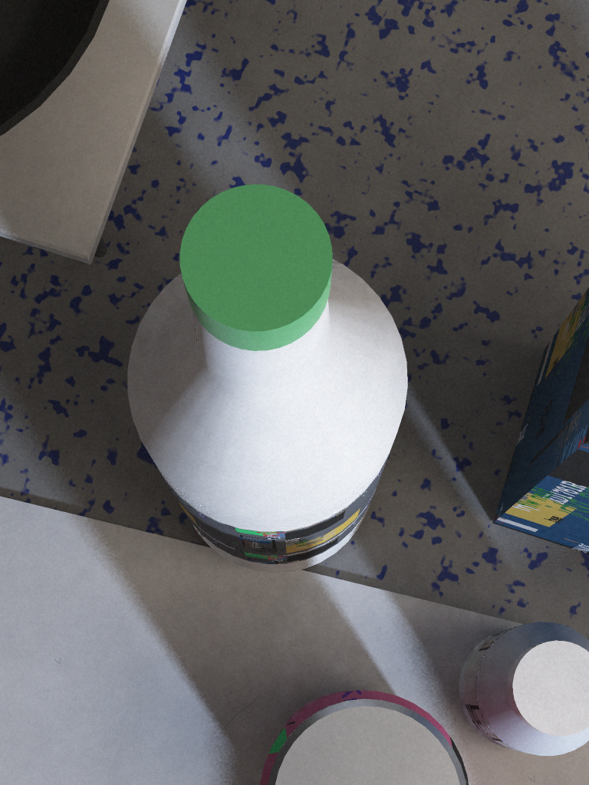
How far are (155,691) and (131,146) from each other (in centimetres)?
20.6

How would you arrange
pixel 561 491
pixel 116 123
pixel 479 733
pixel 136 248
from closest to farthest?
pixel 561 491 → pixel 116 123 → pixel 479 733 → pixel 136 248

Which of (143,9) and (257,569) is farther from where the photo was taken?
(257,569)

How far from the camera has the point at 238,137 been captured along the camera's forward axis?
0.621m

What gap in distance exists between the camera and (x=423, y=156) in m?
0.619

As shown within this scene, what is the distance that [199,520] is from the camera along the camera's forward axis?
0.478 metres

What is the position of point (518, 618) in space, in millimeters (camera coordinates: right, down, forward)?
(86, 87, 582)

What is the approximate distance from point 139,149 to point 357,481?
264mm

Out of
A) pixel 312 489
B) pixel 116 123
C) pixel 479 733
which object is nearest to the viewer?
pixel 312 489

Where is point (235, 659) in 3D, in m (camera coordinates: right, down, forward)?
(-0.022, 0.102, 0.577)

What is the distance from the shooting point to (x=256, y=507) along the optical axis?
397 mm

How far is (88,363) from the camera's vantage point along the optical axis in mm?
602

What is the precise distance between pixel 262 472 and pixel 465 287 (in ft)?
0.810

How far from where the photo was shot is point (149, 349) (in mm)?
393

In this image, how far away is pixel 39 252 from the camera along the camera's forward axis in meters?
0.612

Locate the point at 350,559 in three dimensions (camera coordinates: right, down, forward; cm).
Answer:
(2.2, 6.5, 58.7)

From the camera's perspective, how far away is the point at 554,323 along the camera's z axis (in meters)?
0.605

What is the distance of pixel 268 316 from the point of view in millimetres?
293

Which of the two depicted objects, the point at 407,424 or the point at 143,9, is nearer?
the point at 143,9

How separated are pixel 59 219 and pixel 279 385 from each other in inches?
7.68

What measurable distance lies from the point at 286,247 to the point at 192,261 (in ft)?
0.061

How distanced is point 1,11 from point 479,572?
0.898 ft

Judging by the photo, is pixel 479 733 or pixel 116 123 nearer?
pixel 116 123
